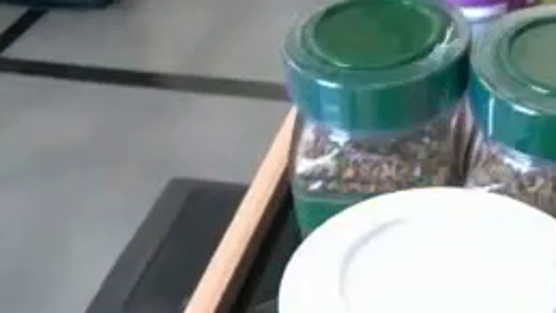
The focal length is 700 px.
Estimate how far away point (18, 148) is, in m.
1.655
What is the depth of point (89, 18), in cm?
210.6
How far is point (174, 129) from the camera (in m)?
1.677
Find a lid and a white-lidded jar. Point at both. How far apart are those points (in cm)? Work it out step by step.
Lid: pixel (374, 50), depth: about 15.0 cm
White-lidded jar: pixel (447, 307), depth: about 8.8 cm
Offset across the image: about 4.8 cm
Depth offset = 15.0 - 8.8 = 6.2 cm
Distance = sqrt(offset across the image^2 + depth offset^2) = sqrt(4.8^2 + 6.2^2) = 7.8 cm
